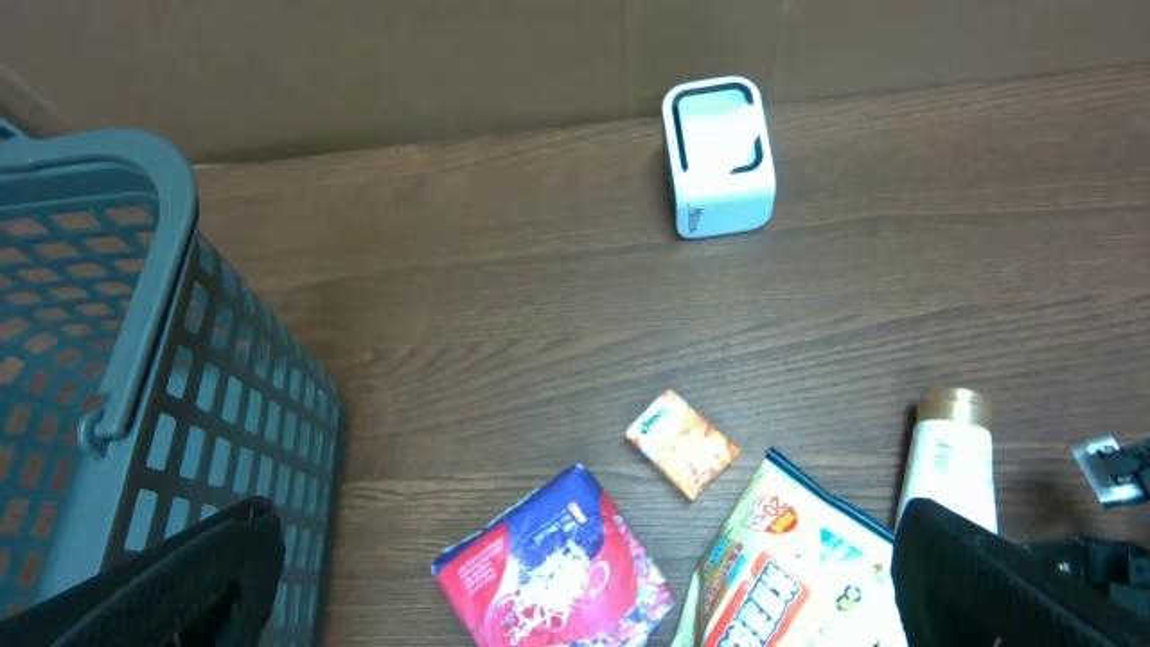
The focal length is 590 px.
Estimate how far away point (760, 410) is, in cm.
48.6
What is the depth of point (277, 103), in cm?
62.4
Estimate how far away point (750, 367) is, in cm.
50.3
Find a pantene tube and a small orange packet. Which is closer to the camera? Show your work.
Pantene tube: pixel (947, 464), depth ≈ 41.9 cm
Small orange packet: pixel (672, 434), depth ≈ 46.1 cm
Comparison: 41.9 < 46.1
Closer: pantene tube
